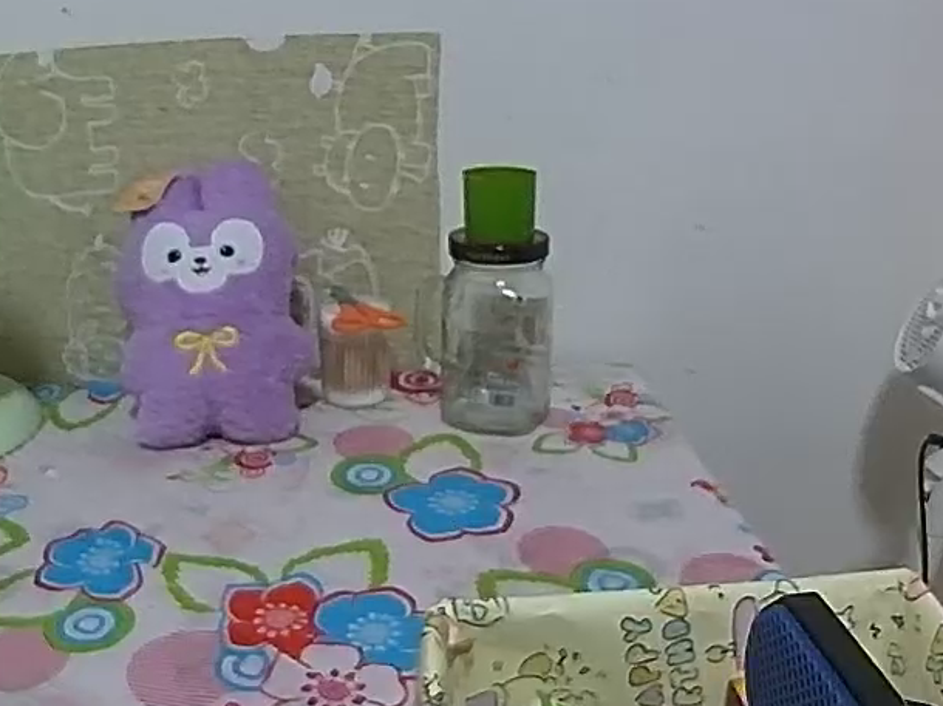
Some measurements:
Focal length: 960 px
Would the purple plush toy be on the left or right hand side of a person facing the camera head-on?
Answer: right
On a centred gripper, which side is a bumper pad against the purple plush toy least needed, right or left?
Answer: right
